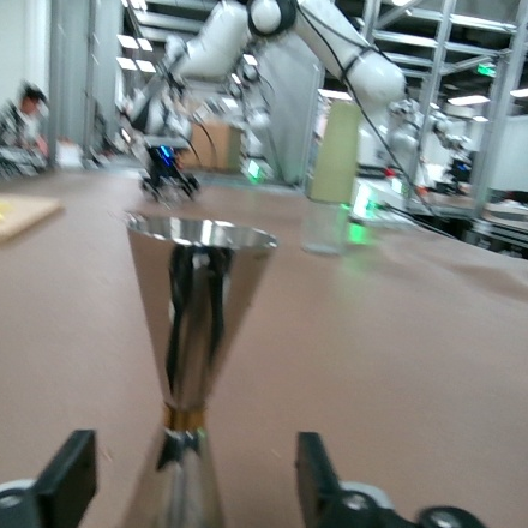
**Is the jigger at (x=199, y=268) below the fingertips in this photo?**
no

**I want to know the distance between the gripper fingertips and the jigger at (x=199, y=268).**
around 6.7 centimeters

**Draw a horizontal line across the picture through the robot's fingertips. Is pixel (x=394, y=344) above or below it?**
above

